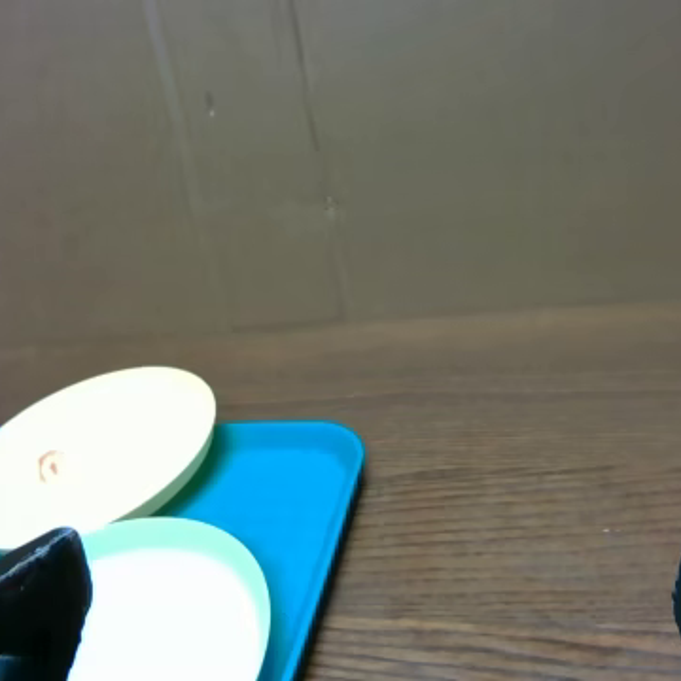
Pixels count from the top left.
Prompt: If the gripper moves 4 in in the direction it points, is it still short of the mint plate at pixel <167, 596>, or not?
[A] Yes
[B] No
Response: A

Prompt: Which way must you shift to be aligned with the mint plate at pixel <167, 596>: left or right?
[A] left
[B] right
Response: A

